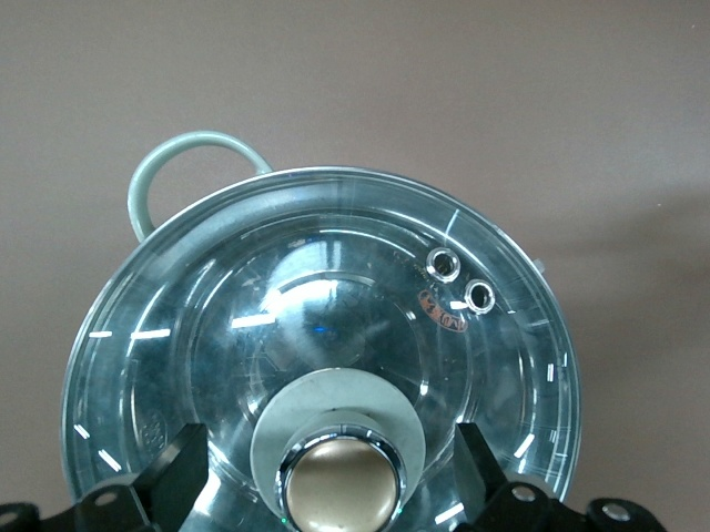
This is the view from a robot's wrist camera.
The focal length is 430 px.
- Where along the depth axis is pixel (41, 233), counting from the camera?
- 31.3 cm
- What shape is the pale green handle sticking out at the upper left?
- It is a curved loop.
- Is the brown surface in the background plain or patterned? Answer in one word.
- Plain
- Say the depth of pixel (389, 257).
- 22.6 cm
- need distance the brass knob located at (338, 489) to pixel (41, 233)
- 29.9 cm
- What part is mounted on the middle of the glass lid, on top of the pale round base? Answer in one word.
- Knob
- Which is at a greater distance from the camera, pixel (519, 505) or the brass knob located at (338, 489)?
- the brass knob located at (338, 489)
